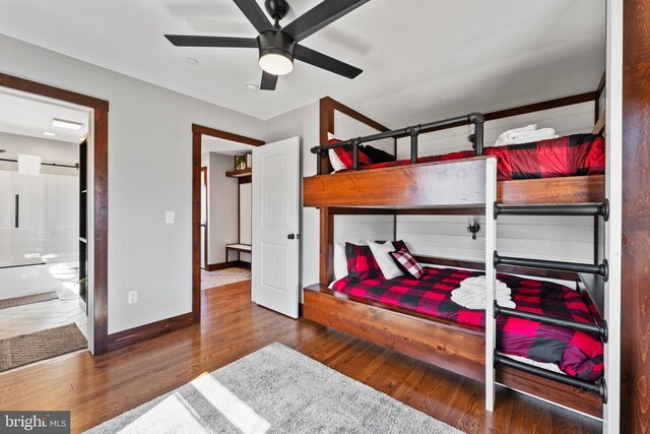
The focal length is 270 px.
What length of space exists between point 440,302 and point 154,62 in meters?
3.03

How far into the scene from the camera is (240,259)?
19.4 ft

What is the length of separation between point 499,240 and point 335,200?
2.09m

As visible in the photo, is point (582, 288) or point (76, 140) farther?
point (76, 140)

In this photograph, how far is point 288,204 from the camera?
3.15 m

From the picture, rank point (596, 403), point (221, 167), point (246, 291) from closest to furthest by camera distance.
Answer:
point (596, 403), point (246, 291), point (221, 167)

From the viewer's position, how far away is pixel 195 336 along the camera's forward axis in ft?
8.66

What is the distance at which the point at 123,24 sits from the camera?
1824mm

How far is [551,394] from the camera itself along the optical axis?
4.98ft

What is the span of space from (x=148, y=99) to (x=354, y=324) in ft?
9.41

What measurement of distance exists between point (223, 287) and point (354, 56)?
12.2 feet

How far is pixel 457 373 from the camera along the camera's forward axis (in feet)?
6.22

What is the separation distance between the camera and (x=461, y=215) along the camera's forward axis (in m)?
3.42

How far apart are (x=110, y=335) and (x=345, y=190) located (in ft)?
8.00

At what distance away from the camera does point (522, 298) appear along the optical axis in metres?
2.18

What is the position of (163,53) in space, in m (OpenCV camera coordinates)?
(-1.29, -1.30, 2.15)

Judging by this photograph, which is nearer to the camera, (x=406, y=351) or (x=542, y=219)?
(x=406, y=351)

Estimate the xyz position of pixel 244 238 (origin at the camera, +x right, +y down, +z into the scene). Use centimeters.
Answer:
(-175, 46, 586)

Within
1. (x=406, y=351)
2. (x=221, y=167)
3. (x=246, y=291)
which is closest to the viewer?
(x=406, y=351)

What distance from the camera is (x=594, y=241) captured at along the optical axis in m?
2.64

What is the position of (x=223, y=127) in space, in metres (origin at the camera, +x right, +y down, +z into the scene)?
(-1.20, -1.07, 3.23)

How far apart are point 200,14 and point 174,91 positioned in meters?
1.33

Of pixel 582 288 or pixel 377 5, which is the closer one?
pixel 377 5
